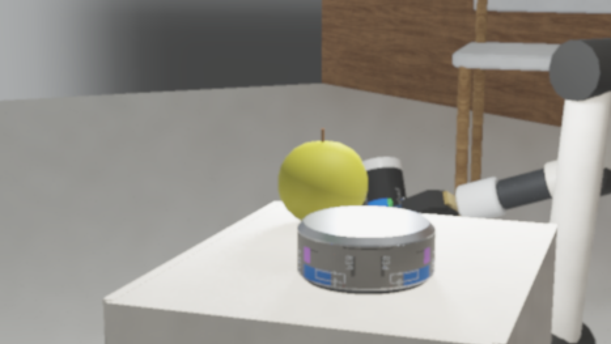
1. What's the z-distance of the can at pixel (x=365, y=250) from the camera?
56.5 centimeters.
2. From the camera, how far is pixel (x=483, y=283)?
59.6 centimeters.
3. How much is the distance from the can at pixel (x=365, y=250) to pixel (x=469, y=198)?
84.3 centimeters.
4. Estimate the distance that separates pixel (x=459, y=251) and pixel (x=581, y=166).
55.0 centimeters.
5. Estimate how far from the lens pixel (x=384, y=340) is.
51.2 centimeters.
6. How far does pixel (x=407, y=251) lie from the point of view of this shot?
57.2 centimeters.
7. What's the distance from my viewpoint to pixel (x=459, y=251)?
66.5 centimeters.
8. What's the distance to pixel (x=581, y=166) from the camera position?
116.4 centimeters.
